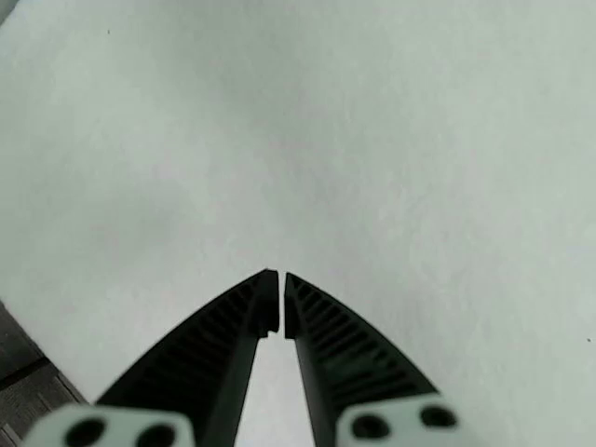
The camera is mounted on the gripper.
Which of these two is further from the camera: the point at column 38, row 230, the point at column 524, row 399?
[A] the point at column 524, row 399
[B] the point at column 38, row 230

B

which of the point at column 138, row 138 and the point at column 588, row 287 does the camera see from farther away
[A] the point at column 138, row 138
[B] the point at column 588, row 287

A

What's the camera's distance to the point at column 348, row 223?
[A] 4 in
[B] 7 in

B

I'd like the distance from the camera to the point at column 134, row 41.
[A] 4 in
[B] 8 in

B

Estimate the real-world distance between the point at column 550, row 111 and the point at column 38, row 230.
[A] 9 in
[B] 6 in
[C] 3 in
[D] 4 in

A

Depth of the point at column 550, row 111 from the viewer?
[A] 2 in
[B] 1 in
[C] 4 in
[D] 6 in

D

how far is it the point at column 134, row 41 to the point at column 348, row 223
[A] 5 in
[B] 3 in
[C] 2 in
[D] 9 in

A

